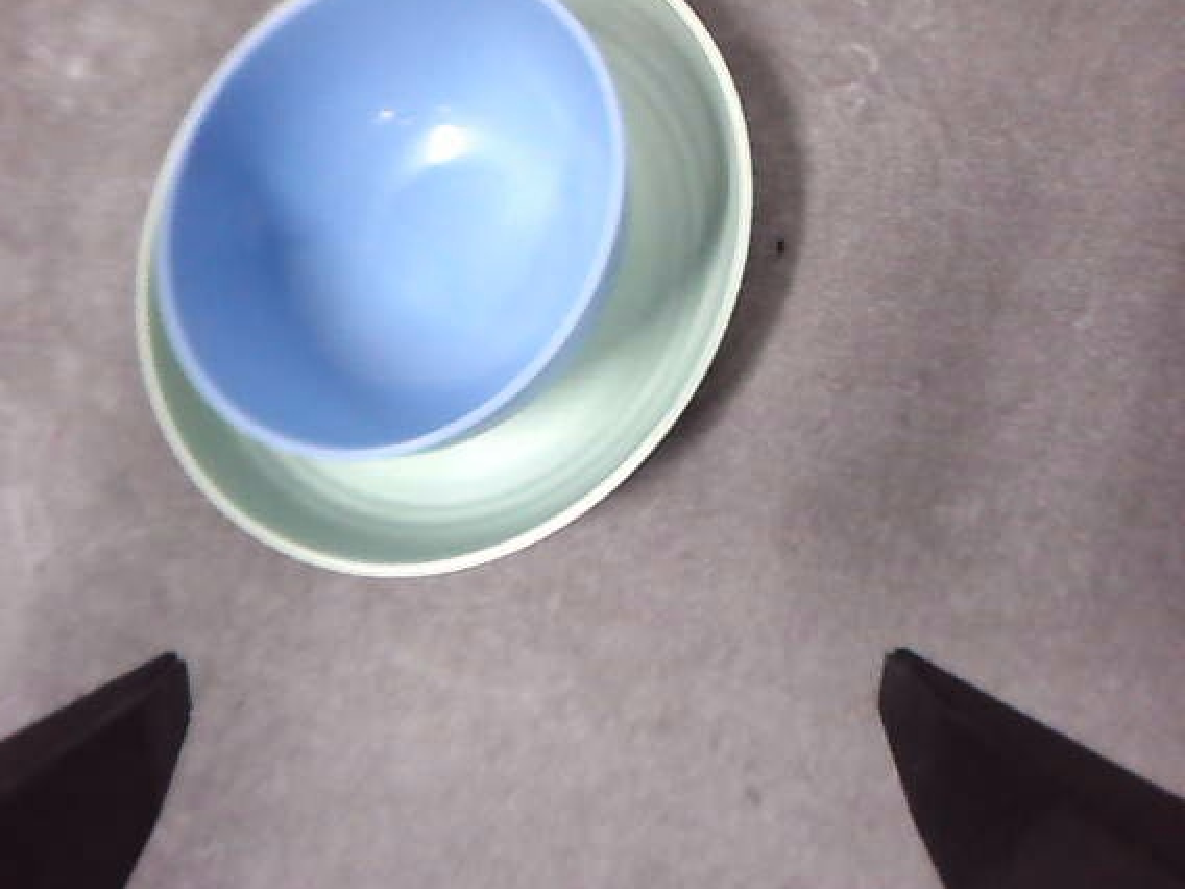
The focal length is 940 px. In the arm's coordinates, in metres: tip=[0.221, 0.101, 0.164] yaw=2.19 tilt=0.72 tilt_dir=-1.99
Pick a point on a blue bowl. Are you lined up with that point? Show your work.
Blue bowl: at (391, 205)
Spot straight below the gripper: (750, 681)
Gap right in the picture ≈ -0.107 m
Gap up in the picture ≈ 0.152 m
Picture right, in the arm's axes = (cos(yaw), sin(yaw)) = (cos(2.19), sin(2.19)) = (-0.580, 0.814)
Picture up, in the arm's axes = (-sin(yaw), cos(yaw)) = (-0.814, -0.580)
Move = gap right × picture right + gap up × picture up = -0.107 × (-0.580, 0.814) + 0.152 × (-0.814, -0.580) = (-0.062, -0.175) m
Goal = tip + move = (0.221, 0.101) + (-0.062, -0.175) = (0.159, -0.074) m
Distance to move = √((-0.062)² + (-0.175)²) = 0.186 m
Lined up (within 0.02 m)? 0.186 ≥ 0.02, so no
